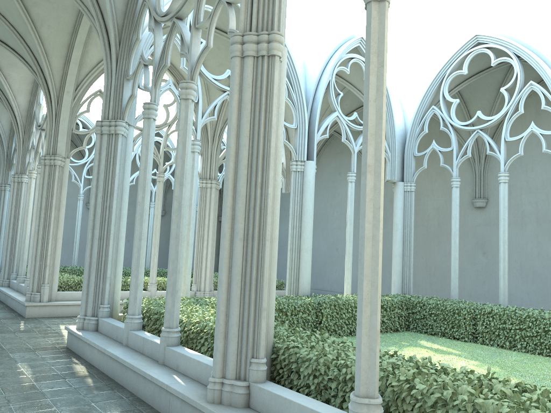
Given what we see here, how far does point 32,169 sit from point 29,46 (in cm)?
411

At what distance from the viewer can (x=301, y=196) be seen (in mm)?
11278

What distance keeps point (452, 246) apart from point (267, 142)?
9058 mm

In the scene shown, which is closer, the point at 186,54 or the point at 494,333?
the point at 186,54

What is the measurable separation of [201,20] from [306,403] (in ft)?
16.6

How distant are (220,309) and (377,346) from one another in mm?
1754

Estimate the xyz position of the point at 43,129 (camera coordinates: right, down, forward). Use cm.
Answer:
(-704, -232, 1446)

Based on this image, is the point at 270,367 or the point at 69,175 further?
the point at 69,175

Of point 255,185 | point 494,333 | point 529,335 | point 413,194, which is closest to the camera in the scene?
point 255,185

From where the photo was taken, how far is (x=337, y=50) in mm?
12475

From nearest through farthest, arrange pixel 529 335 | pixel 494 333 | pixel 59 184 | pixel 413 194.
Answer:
1. pixel 529 335
2. pixel 494 333
3. pixel 59 184
4. pixel 413 194

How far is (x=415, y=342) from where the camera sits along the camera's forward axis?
10.3 metres

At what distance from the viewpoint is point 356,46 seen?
1294 centimetres

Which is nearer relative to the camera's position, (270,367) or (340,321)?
(270,367)

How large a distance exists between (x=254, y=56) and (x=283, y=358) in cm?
311

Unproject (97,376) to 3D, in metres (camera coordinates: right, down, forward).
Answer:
(-2.48, 2.37, 6.65)

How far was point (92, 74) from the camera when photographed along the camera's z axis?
12.6 metres

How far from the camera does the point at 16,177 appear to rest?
52.1 feet

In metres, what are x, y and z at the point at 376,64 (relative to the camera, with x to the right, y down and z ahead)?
(0.79, -1.11, 3.71)

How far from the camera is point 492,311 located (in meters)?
10.4

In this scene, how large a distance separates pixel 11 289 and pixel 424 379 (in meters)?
14.6

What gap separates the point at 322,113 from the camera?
16820 millimetres

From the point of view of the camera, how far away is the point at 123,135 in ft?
28.3
